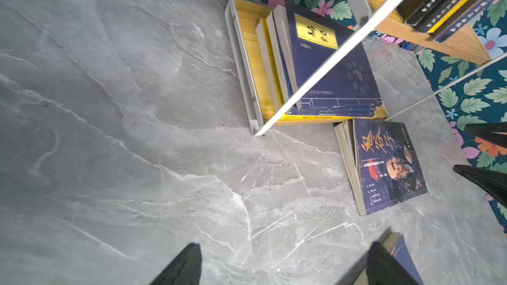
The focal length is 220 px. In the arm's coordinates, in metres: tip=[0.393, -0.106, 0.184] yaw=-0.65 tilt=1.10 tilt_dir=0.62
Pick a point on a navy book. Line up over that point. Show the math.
Navy book: pixel (391, 174)
Spot straight below the gripper: (196, 268)
Offset right in the picture ≈ 0.320 m
Offset up in the picture ≈ 0.142 m
Picture right, in the arm's axes = (cos(yaw), sin(yaw)) = (cos(-0.65), sin(-0.65)) = (0.796, -0.605)
Picture up, in the arm's axes = (-sin(yaw), cos(yaw)) = (0.605, 0.796)
Move = offset right * picture right + offset up * picture up = 0.320 * (0.796, -0.605) + 0.142 * (0.605, 0.796) = (0.341, -0.081) m
New position = tip + move = (0.393, -0.106) + (0.341, -0.081) = (0.734, -0.187) m
Length of the move = sqrt(0.341^2 + (-0.081)^2) = 0.350 m
Already lined up (within 0.02 m)? 0.350 >= 0.02, so no
